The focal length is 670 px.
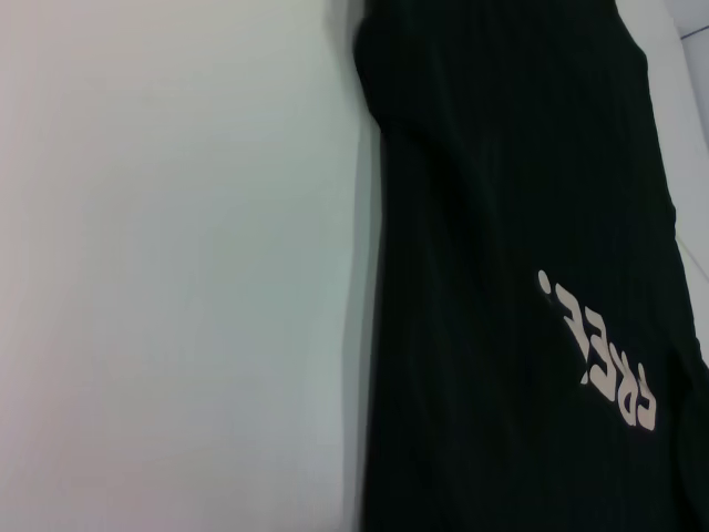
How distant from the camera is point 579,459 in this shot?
34.6 cm

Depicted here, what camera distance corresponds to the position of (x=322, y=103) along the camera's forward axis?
0.244 metres

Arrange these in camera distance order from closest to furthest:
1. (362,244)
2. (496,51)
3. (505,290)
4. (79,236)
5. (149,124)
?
(79,236), (149,124), (362,244), (505,290), (496,51)

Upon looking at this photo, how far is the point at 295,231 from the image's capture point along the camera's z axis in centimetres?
21.3

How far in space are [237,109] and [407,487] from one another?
0.131 meters

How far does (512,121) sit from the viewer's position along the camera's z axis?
0.397m

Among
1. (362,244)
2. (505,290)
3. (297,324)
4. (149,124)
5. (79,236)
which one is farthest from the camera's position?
(505,290)

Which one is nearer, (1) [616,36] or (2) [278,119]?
(2) [278,119]

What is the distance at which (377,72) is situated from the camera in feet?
0.892

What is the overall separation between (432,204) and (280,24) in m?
0.090

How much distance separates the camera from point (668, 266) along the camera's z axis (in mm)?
628

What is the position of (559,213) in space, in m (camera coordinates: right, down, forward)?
(0.132, -0.036, 0.422)

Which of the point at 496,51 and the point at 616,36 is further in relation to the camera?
the point at 616,36

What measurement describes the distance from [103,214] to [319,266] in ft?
0.254

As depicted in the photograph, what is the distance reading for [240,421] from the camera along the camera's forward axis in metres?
0.175

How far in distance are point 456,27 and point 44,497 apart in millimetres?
312

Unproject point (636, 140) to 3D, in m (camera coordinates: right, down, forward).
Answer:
(0.278, -0.126, 0.656)

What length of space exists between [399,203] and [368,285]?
39 millimetres

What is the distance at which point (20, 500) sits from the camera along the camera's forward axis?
128 millimetres

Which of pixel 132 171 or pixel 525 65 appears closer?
pixel 132 171

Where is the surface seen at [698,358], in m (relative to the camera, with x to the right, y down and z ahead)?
(0.320, 0.080, 0.622)

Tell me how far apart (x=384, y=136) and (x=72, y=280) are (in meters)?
0.157

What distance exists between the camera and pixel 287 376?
7.62 inches
